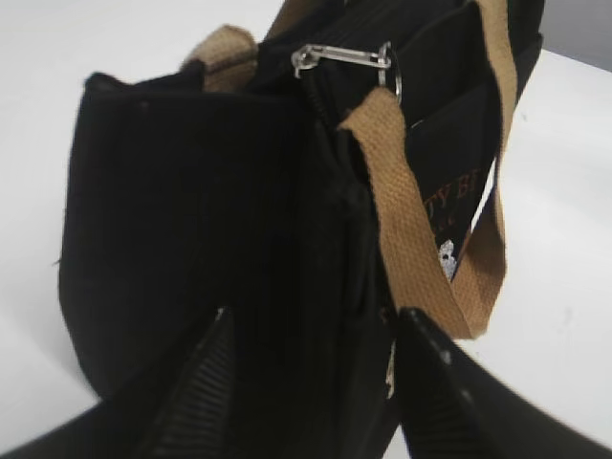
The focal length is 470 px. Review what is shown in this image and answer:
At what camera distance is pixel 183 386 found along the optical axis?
8.1cm

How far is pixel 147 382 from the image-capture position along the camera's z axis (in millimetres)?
82

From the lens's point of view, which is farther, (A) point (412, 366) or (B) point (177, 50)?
(B) point (177, 50)

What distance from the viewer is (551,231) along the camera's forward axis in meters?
0.325

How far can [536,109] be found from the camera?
1.361ft

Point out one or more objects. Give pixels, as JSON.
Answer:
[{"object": "zipper", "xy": [339, 58]}]

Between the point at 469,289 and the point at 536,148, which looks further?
the point at 536,148

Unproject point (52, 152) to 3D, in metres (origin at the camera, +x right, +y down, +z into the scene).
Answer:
(-0.196, -0.047, 0.366)

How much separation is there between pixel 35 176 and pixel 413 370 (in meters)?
0.336

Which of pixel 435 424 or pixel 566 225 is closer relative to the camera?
pixel 435 424

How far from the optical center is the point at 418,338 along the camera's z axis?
0.100 m

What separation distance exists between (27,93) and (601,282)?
0.471m

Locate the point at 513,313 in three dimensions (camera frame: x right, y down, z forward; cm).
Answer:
(12.5, 6.0, 28.5)

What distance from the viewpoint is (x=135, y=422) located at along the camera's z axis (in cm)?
7.0

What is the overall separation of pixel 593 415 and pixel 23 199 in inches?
14.68

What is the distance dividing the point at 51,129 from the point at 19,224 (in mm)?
104

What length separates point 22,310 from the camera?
10.71 inches

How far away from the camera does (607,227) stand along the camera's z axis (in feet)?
1.069
